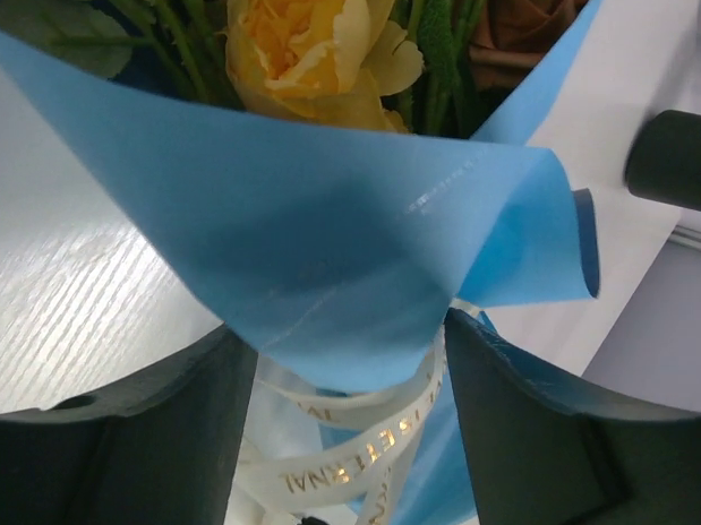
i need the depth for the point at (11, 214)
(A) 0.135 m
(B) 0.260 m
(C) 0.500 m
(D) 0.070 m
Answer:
(A)
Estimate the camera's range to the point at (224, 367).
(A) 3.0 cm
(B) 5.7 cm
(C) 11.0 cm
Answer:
(C)
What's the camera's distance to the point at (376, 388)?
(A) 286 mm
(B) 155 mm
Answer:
(B)
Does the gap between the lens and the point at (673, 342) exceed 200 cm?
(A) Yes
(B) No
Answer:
(B)
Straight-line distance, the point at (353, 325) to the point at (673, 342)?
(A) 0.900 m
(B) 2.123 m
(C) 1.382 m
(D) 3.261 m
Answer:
(A)
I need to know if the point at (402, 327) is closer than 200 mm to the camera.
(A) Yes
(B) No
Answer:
(A)
